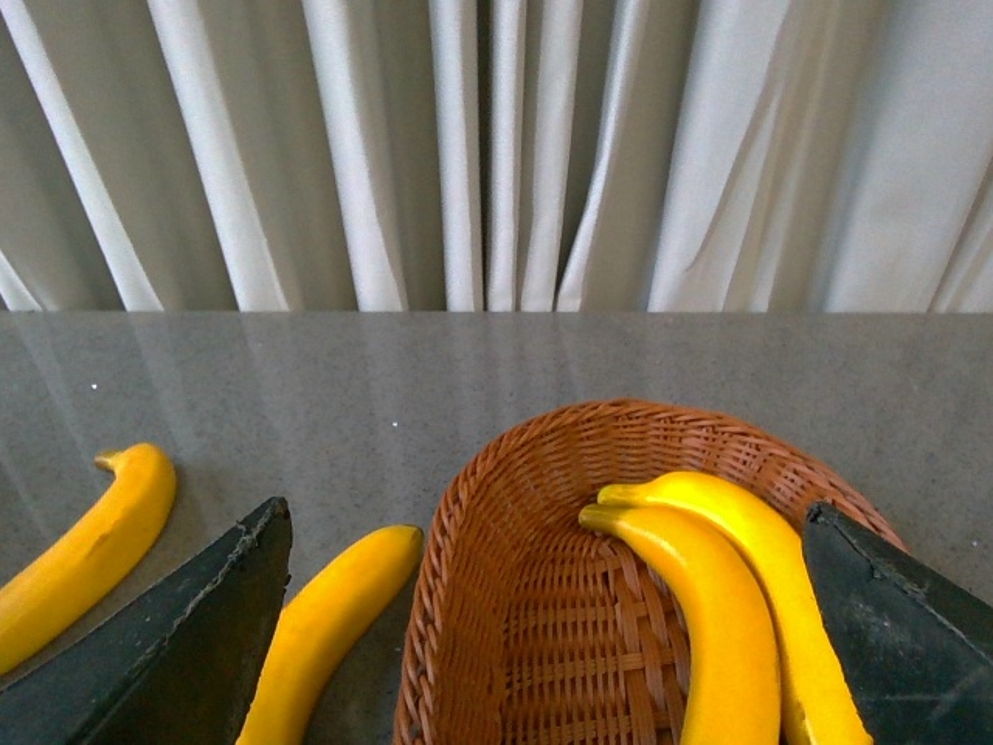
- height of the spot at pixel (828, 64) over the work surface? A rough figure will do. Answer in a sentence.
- It's 24 cm up.
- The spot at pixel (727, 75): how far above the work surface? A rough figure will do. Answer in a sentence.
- Its height is 24 cm.
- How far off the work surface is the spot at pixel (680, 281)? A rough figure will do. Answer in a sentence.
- It's 4 cm up.
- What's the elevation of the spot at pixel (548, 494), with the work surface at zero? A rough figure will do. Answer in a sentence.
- Its height is 3 cm.
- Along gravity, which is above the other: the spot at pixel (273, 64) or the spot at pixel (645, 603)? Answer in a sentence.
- The spot at pixel (273, 64) is higher.
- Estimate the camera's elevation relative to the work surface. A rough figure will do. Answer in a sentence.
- It's 31 cm up.
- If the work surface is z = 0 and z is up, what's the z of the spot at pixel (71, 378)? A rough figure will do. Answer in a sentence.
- It's 0 cm up.
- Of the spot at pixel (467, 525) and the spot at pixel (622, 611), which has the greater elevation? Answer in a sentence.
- The spot at pixel (467, 525) is higher.
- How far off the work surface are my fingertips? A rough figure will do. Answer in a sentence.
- The tips are 23 cm up.
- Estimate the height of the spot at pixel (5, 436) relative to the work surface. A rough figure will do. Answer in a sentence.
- It's 0 cm up.
